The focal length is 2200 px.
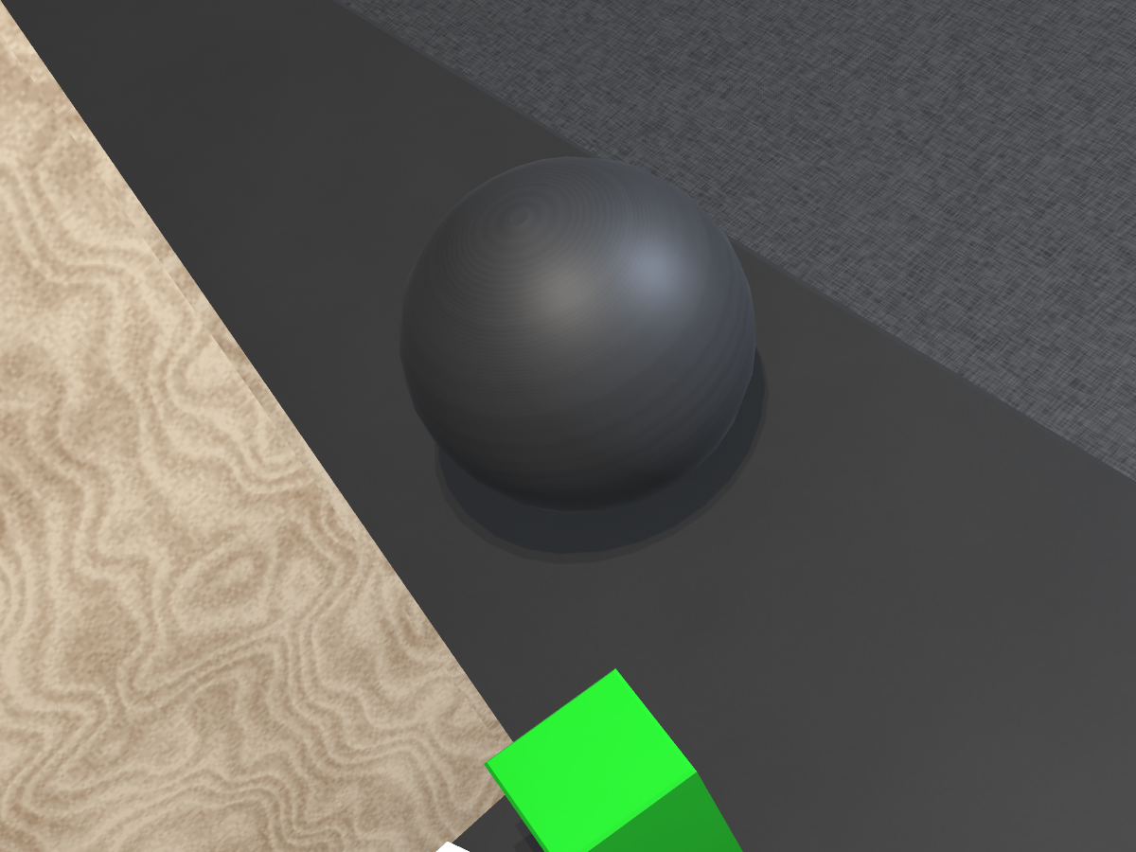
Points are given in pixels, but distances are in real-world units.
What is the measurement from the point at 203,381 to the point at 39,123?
54 millimetres

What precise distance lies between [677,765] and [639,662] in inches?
2.52

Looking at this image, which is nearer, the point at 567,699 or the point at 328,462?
the point at 567,699

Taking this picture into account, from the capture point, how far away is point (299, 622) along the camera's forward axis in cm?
36.8

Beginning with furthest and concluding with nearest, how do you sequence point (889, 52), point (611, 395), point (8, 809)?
point (889, 52) > point (611, 395) > point (8, 809)

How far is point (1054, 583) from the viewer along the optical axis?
417 millimetres

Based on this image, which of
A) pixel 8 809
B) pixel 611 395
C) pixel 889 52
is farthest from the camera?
pixel 889 52

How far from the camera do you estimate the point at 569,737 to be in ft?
1.260

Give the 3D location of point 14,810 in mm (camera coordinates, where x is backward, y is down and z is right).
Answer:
(-350, 61, -88)

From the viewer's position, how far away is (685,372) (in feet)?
1.368

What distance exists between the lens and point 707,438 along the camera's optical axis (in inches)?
16.97

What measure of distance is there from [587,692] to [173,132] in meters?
0.258

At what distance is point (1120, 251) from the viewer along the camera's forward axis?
56.98 inches

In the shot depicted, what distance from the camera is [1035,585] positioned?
41.8cm

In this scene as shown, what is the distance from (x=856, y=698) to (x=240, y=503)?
0.133 meters

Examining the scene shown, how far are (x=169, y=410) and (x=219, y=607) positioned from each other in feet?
0.136

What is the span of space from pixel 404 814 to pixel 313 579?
0.067 m

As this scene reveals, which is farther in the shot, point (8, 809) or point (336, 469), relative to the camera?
point (336, 469)

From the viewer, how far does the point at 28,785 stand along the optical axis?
34.9 cm

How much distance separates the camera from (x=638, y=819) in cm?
37.2

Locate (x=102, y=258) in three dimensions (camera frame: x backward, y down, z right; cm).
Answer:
(-30.7, -2.3, -6.5)

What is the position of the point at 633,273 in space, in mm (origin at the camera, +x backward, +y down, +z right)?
(-412, -29, 12)
